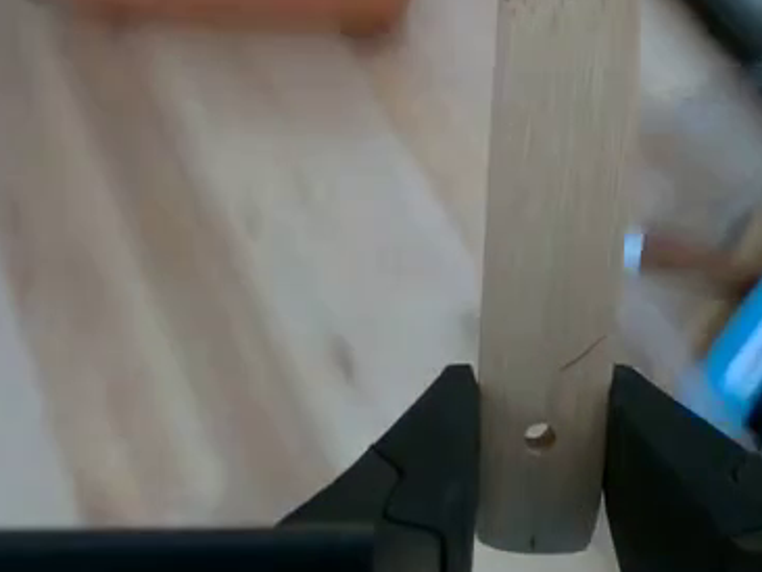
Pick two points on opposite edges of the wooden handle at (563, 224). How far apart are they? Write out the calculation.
Physical span ~ 1.8 cm
Edges: (488, 221), (621, 228)
Span in pixels = sqrt((621 - 488)**2 + (228 - 221)**2) = 133 px
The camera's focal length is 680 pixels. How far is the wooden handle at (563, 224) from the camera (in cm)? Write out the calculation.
Distance from the camera = focal length * physical span / span in pixels = 680 * 1.8 / 133 = 9.2 cm
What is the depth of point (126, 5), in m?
0.323
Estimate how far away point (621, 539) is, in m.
0.088
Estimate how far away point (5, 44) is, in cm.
30.7
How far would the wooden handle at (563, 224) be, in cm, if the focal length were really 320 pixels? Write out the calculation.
Distance from the camera = focal length * physical span / span in pixels = 320 * 1.8 / 133 = 4.3 cm
